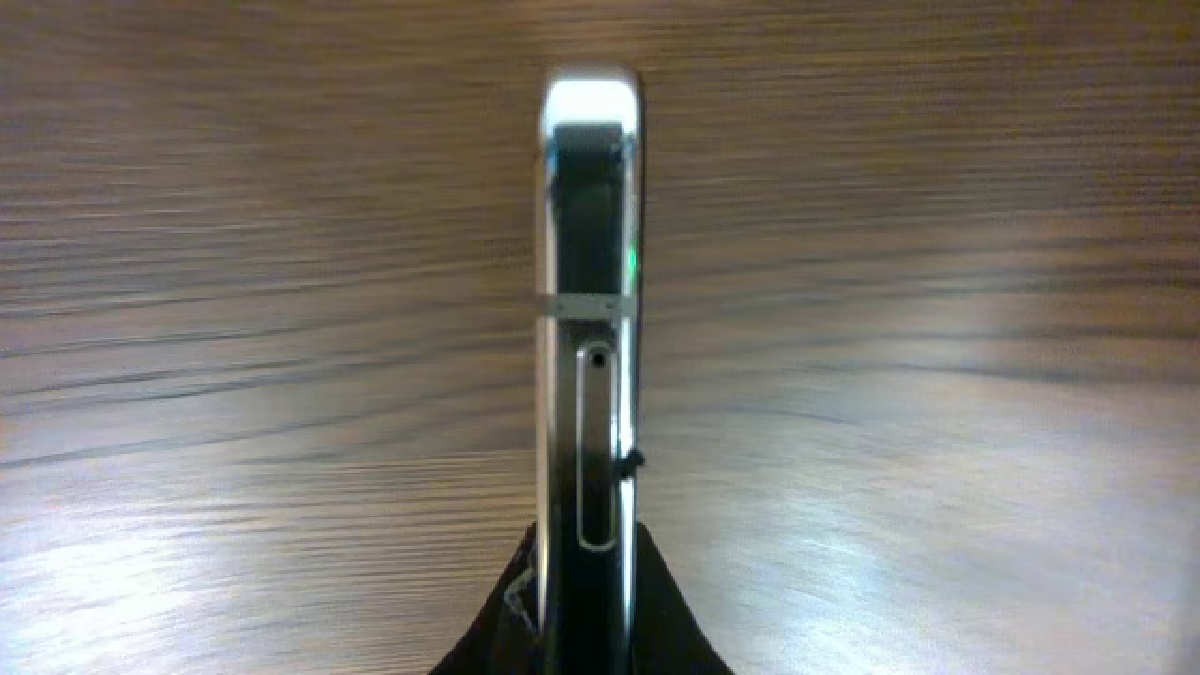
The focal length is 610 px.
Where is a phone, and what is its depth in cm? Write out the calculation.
Pixel: (589, 130)
Endpoints: (538, 369), (637, 370)
Size in the image = sqrt((637 - 538)^2 + (370 - 369)^2) = 99 px
Actual size ≈ 1.1 cm
Depth = focal length * actual size / size in the image = 610 * 1.1 / 99 = 6.8 cm
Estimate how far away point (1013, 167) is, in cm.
11.5
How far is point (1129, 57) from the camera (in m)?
0.11
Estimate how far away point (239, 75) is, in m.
0.10
